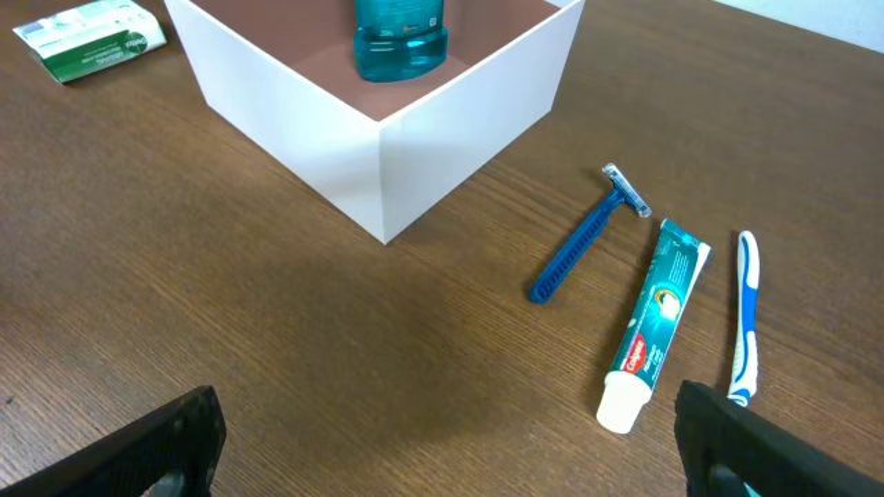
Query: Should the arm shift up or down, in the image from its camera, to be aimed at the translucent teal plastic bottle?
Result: up
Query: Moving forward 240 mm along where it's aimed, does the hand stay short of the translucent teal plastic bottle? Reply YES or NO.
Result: YES
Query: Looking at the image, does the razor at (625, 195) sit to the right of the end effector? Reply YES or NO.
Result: YES
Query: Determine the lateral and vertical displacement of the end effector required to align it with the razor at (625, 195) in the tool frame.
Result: 126 mm to the right; 23 mm down
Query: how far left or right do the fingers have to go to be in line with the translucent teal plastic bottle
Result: 31 mm to the left
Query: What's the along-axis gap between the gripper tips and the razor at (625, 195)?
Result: approximately 221 mm
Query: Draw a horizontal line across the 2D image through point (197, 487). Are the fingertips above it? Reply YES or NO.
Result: YES
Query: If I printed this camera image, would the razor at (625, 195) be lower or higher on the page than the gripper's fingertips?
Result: higher
